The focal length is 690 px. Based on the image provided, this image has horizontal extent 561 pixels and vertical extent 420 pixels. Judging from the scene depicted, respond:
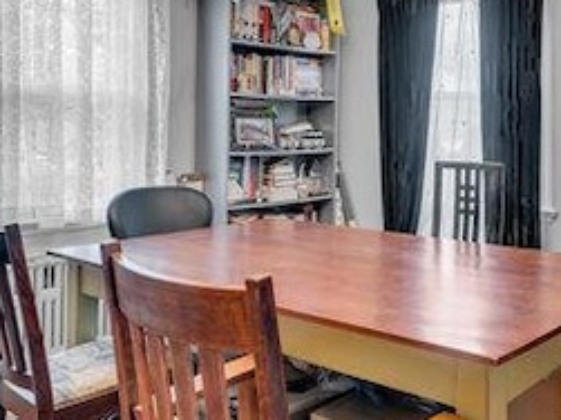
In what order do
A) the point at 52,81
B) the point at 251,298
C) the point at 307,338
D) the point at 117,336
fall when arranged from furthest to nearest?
the point at 52,81 > the point at 307,338 > the point at 117,336 > the point at 251,298

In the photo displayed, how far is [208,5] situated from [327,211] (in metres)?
1.47

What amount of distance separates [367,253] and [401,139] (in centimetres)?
180

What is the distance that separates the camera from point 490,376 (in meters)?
1.36

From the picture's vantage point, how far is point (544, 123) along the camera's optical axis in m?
3.36

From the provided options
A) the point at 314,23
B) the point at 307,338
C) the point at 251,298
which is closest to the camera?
the point at 251,298

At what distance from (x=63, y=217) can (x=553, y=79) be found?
2493 millimetres

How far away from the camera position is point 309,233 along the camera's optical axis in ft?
9.33

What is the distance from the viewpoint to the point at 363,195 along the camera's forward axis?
174 inches

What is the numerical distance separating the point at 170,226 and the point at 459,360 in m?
2.00

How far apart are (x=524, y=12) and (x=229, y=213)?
195cm

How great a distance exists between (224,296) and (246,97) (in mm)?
3017

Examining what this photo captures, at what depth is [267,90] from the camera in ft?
13.6

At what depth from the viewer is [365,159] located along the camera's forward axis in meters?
4.38

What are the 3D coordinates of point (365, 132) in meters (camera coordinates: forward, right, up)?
(4.36, 0.54, 0.49)

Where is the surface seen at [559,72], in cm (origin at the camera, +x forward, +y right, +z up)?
(330, 142, 70)

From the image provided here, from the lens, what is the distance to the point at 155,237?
287 cm

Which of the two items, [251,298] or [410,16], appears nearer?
[251,298]

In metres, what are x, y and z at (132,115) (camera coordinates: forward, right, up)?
(3.80, -0.72, 0.50)

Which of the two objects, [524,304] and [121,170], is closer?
[524,304]

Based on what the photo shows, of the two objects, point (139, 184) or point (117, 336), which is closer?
point (117, 336)

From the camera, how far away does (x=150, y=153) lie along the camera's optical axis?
12.7 feet

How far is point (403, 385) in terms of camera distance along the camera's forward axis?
155cm
